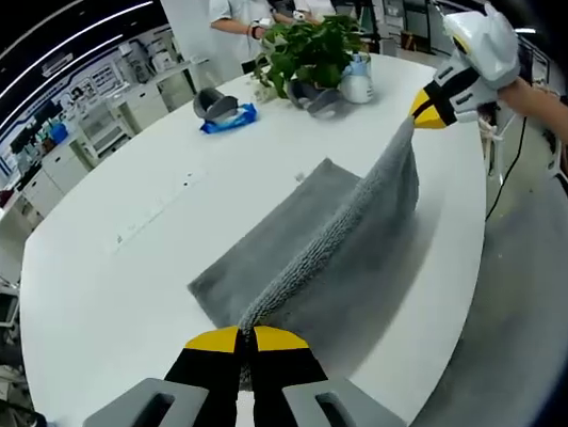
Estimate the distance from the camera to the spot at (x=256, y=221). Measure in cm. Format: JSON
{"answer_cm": 38}

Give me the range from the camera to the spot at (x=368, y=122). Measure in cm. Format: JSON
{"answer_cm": 56}

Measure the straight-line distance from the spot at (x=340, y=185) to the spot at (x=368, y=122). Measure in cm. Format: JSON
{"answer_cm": 28}

